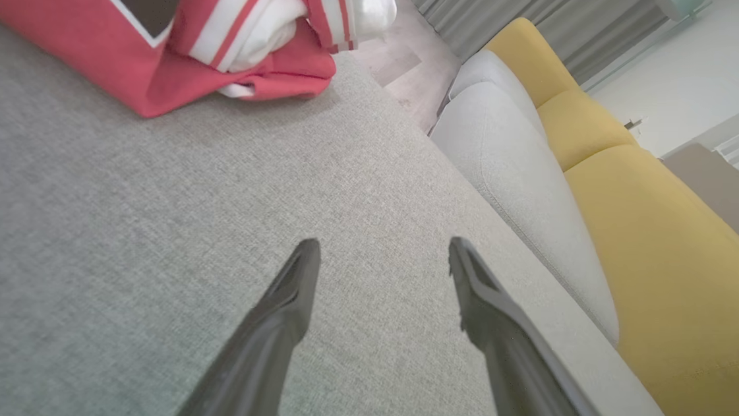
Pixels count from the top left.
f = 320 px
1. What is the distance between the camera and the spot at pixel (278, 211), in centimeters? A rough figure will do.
~17 cm.
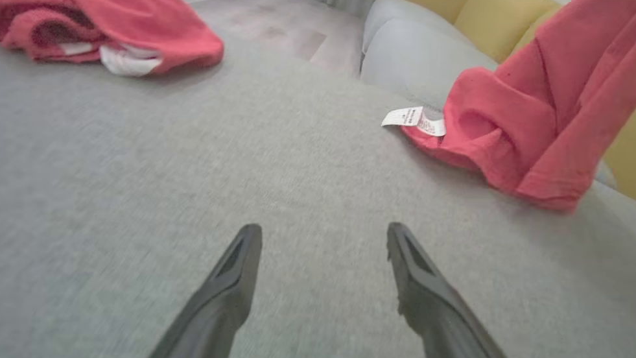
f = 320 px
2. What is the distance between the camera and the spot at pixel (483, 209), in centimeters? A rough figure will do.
~25 cm.
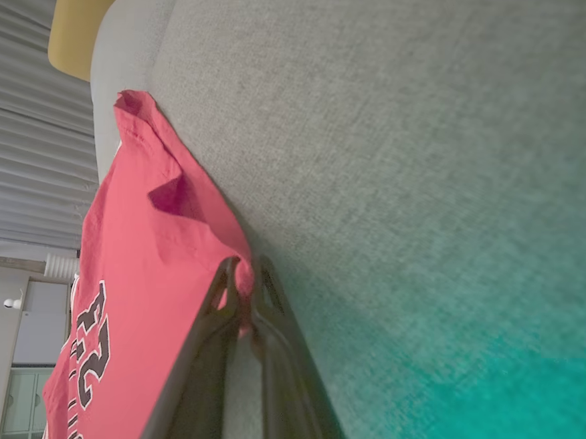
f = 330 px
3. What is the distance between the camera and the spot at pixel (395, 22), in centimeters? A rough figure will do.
~10 cm.
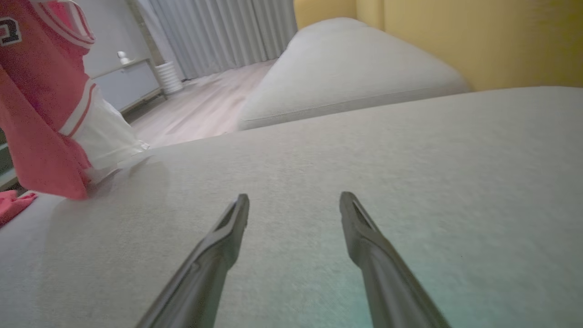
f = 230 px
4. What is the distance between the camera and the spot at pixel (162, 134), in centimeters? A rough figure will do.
~174 cm.
